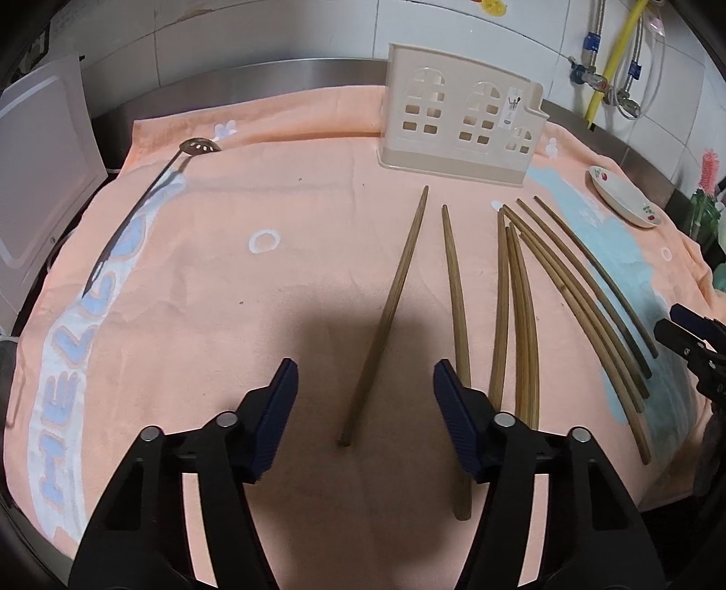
which one is more distant the orange towel at column 226, row 295 or the slotted metal spoon at column 199, row 146
Reply in plain English.
=> The slotted metal spoon, it's more distant.
Which is closer to where the photo was taken from, the surface at column 369, row 243 or the surface at column 248, row 135? Reply in plain English.
=> Looks like the surface at column 369, row 243.
What is the distance between the camera and the cream utensil holder at column 458, row 132, in cm? Roughly is fine. Reply in plain English.
=> Somewhere near 25 cm.
How far is the surface at column 302, row 462 from me, looking through this camera, in cm? Roughly is fine. Reply in plain English.
=> 11 cm from the camera.
Compared with the surface at column 442, row 513, is the surface at column 469, row 194 closer to the camera?
=> nope
Say how far the orange towel at column 226, row 295 is from the cream utensil holder at column 458, row 132. (in cm) Roughly is fine. Reply in plain English.
=> approx 27 cm
In this image, which is closer: the surface at column 502, row 283 or the surface at column 383, row 170? Reply in plain English.
=> The surface at column 502, row 283 is closer to the camera.
